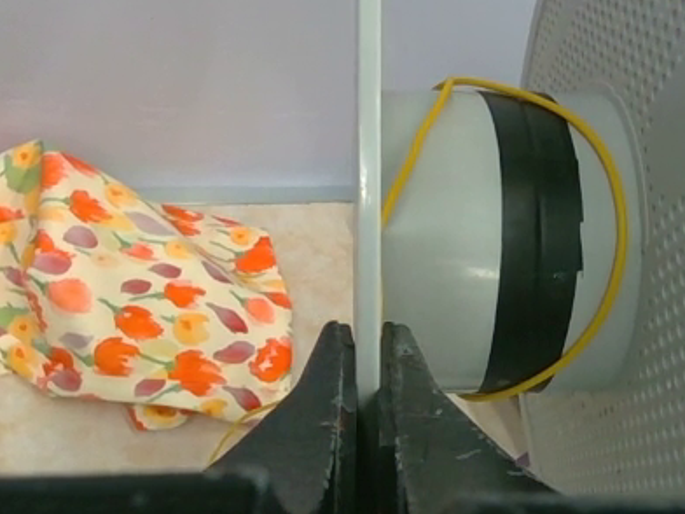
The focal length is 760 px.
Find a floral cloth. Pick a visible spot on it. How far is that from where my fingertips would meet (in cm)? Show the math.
Where the fingertips would meet: pixel (372, 339), depth ≈ 14.9 cm
Floral cloth: pixel (84, 289), depth ≈ 56.6 cm
Forward = object depth − fingertip depth = 56.6 − 14.9 = 41.7 cm
Right of the fingertips ≈ -21.6 cm
Down from the fingertips ≈ 1.7 cm
Straight-line distance = √(forward² + right² + down²) = √(41.7² + (-21.6)² + 1.7²) = 47.0 cm
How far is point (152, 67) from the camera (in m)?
0.657
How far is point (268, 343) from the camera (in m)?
0.632
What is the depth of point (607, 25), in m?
0.182
